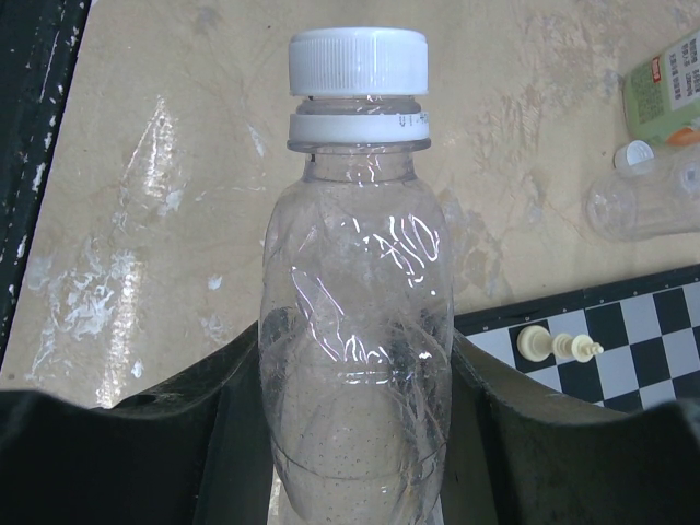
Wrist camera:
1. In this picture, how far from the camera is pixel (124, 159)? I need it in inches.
Maybe 10.7 inches.
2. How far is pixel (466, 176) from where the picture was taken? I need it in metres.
Estimated at 0.339 metres.
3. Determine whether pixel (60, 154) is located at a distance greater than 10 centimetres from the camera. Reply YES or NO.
YES
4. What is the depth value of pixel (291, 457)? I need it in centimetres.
Roughly 9.5 centimetres.
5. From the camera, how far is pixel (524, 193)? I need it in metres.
Somewhere near 0.353 metres.
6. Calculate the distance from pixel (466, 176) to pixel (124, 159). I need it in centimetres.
~24.4 centimetres
